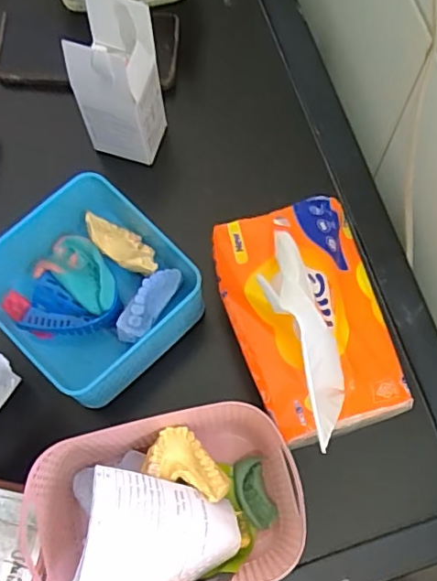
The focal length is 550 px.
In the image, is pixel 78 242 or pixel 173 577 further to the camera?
pixel 78 242

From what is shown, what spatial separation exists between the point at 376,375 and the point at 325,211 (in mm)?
133

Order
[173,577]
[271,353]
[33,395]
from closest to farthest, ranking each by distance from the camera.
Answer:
[173,577] < [271,353] < [33,395]

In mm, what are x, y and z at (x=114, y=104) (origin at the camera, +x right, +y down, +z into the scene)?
(-76, -133, 453)

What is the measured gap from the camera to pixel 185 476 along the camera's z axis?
1.231 ft

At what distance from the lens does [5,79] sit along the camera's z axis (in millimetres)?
543

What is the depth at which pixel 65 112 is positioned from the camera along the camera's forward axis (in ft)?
1.79

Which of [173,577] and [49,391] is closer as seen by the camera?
[173,577]

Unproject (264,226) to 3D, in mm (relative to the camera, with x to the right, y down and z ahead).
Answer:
(36, -43, 429)

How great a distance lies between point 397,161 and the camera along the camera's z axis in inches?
19.41

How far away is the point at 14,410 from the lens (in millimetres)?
456

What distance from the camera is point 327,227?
426 millimetres

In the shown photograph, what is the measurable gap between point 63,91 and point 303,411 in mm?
362

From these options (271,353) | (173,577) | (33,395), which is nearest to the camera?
(173,577)

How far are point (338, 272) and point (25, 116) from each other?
32.6cm

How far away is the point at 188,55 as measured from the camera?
61.9 cm

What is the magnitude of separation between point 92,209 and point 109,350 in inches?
4.38

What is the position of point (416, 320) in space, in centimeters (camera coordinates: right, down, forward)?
(16.5, 2.9, 45.5)

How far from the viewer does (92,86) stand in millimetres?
446

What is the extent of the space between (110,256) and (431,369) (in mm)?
274

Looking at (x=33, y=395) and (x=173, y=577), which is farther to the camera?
(x=33, y=395)

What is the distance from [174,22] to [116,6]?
0.13 meters

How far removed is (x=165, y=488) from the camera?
35.7 centimetres
